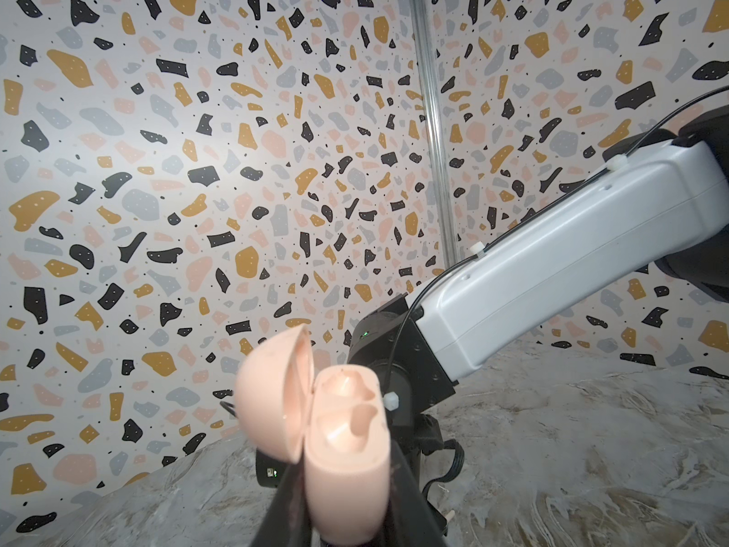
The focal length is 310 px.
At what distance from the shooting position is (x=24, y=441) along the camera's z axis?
0.463 m

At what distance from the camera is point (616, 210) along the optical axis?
189 millimetres

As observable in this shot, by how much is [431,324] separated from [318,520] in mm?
139

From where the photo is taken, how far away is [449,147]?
95.4cm

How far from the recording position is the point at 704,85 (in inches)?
22.80

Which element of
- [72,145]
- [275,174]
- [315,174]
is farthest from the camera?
[315,174]

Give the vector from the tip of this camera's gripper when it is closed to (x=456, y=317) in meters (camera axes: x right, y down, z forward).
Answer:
(0.064, -0.029, 0.105)

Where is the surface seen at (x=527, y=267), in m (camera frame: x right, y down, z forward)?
(0.100, -0.003, 0.197)

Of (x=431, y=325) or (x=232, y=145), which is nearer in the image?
(x=431, y=325)

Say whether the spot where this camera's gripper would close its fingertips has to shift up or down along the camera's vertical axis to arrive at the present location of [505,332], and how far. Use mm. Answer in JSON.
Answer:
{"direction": "up", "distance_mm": 20}

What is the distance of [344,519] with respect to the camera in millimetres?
64

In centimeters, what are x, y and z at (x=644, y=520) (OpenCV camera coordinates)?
(30.6, 25.3, 34.4)

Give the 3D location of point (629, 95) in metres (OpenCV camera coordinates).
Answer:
(0.513, -0.321, 0.650)

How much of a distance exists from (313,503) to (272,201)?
0.693 metres

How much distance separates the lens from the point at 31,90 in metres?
0.468

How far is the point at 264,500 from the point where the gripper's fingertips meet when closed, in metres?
0.466

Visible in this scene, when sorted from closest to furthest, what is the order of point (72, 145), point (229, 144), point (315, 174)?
point (72, 145) → point (229, 144) → point (315, 174)

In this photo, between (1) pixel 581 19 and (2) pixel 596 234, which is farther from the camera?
(1) pixel 581 19

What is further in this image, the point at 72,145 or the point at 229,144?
the point at 229,144

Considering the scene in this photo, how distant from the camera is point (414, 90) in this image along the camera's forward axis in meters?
0.924

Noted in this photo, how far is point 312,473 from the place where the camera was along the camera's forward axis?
0.065 metres

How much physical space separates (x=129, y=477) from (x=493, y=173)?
41.84 inches

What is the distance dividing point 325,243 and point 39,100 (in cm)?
55.4

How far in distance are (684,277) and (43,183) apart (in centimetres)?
80.9

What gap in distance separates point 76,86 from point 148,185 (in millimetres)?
169

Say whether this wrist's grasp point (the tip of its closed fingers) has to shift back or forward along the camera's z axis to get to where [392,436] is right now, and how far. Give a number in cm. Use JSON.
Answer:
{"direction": "forward", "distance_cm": 10.0}

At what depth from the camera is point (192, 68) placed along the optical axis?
0.597 m
